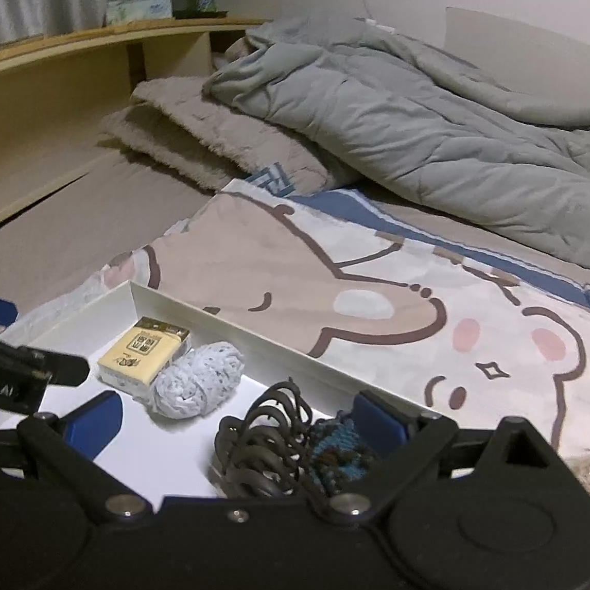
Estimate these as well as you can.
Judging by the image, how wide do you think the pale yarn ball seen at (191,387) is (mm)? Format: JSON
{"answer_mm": 47}
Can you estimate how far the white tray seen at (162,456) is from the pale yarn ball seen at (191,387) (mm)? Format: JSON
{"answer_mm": 58}
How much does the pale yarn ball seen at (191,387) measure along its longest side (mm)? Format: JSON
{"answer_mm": 81}
